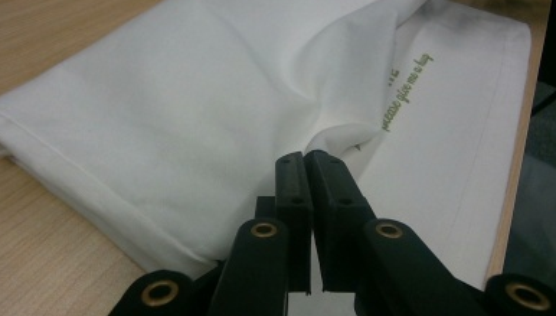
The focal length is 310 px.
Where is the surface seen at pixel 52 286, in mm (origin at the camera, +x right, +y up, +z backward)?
(-84, -48, -116)

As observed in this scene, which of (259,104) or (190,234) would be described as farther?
(259,104)

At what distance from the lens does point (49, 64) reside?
18.9 centimetres

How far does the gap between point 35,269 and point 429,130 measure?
0.206 meters

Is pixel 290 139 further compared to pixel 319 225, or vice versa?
pixel 290 139

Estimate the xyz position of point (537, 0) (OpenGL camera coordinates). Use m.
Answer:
(0.269, 0.163, -0.321)

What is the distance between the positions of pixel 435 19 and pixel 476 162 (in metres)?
0.158

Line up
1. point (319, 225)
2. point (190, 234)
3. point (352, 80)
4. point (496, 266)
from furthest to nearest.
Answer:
point (352, 80), point (496, 266), point (190, 234), point (319, 225)

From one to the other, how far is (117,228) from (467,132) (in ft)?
0.641

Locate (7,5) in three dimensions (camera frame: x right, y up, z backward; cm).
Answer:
(-19.5, 11.0, -22.2)

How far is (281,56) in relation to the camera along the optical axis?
198mm

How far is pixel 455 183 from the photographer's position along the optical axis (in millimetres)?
166

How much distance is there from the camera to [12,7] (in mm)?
220

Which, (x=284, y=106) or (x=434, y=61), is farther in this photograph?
(x=434, y=61)

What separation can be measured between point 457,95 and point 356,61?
78mm

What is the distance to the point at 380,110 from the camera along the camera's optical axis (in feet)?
0.585

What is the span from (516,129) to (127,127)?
0.752ft

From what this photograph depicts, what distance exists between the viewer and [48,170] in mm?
116

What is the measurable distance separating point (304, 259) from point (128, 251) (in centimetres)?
6.4

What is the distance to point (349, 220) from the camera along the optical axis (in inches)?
2.92

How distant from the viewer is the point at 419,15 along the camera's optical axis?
27.4 cm

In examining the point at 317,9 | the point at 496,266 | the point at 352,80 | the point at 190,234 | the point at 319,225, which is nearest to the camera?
the point at 319,225

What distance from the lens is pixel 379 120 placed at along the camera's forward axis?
0.176 meters
